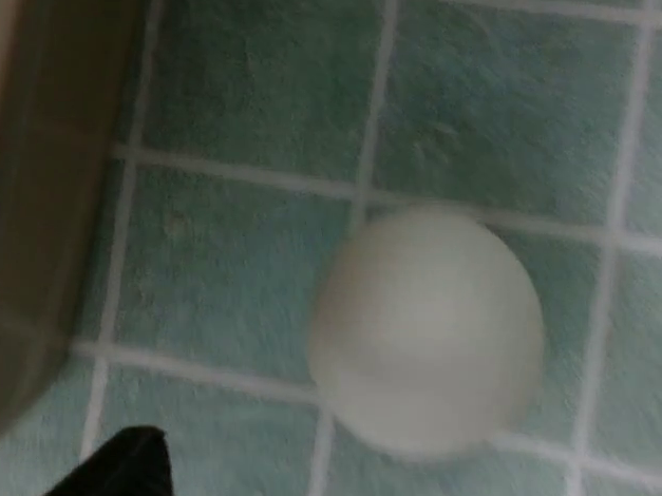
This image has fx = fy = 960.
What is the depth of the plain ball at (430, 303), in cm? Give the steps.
Real size ~ 4.0 cm
Opposite edges: (414, 457), (441, 209)
Size in pixels = sqrt((441 - 414)**2 + (457 - 209)**2) = 249 px
Depth = focal length * real size / size in pixels = 960 * 4.0 / 249 = 15.4 cm
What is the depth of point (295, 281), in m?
0.187
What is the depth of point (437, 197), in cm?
18.3
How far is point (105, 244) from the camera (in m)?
0.194
